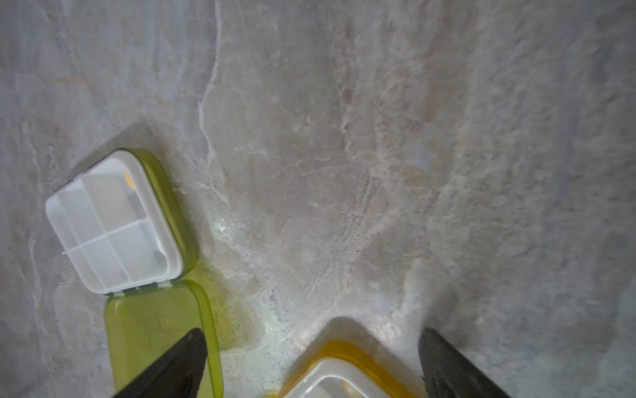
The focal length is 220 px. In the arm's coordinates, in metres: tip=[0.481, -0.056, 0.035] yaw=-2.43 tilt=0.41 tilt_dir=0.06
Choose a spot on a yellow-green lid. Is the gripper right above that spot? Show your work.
Yellow-green lid: at (155, 327)
Where the gripper would land: (322, 308)
Offset right in the image ≈ -0.117 m
Offset up in the image ≈ -0.038 m
Image right, in the arm's axes = (cos(yaw), sin(yaw)) = (cos(-2.43), sin(-2.43)) = (-0.757, -0.653)
Image up, in the arm's axes = (-sin(yaw), cos(yaw)) = (0.653, -0.757)
Move = offset right × image right + offset up × image up = -0.117 × (-0.757, -0.653) + (-0.038) × (0.653, -0.757) = (0.064, 0.105) m
New position = tip + move = (0.481, -0.056) + (0.064, 0.105) = (0.545, 0.049) m
Length of the move = √(0.064² + 0.105²) = 0.123 m
Lined up (within 0.02 m)? 0.123 ≥ 0.02, so no
